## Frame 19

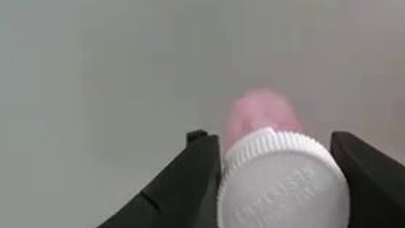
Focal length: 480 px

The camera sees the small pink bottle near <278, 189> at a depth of 0.091m.
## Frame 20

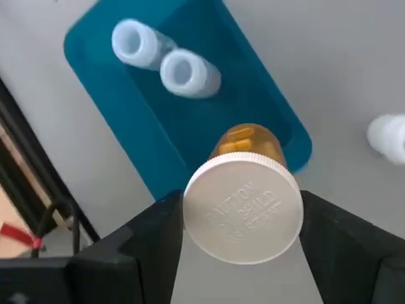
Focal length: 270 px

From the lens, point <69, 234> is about 0.326m away.
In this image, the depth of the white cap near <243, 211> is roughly 0.084m.
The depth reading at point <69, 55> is 0.229m.
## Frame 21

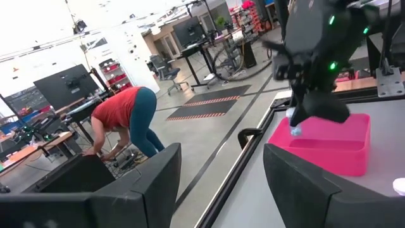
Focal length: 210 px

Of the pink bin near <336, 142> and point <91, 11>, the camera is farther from point <91, 11>.
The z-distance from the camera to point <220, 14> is 4.548m.
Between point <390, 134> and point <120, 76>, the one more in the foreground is point <390, 134>.
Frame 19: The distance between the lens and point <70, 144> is 0.225m.
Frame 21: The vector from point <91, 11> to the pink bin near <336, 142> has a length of 5.291m.
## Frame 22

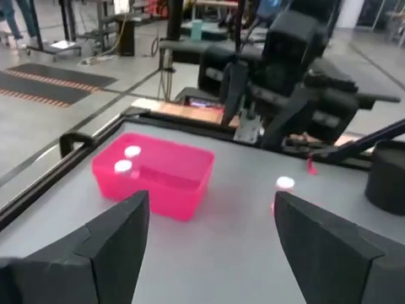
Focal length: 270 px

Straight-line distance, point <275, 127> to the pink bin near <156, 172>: 0.296m.
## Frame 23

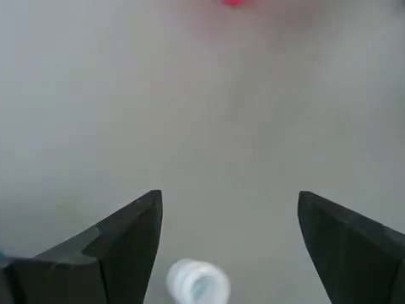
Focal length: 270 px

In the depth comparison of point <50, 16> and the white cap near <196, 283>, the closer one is the white cap near <196, 283>.
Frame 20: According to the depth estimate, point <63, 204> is 0.322m from the camera.
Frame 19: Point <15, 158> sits 0.226m from the camera.
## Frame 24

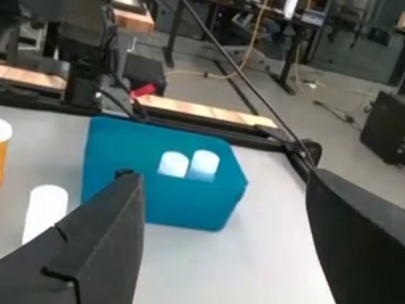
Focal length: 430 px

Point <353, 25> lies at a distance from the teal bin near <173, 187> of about 4.949m.
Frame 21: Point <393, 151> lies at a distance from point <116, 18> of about 5.432m.
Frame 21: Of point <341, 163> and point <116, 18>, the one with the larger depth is point <116, 18>.
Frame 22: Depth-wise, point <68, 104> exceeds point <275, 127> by 2.328m.
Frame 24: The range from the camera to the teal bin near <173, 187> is 0.487m.
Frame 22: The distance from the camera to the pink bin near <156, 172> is 0.530m.
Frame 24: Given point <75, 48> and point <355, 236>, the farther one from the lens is point <75, 48>.
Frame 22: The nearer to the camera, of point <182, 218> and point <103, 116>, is point <182, 218>.
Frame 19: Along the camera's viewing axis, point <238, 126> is 0.220m out.
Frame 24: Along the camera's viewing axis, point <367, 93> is 4.916m out.
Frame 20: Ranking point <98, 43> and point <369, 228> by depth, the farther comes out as point <98, 43>.
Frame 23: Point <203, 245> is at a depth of 0.235m.
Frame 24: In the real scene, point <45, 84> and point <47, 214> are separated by 0.430m, point to point.
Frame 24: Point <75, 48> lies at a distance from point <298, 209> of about 0.404m.
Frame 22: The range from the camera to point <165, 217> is 0.435m.
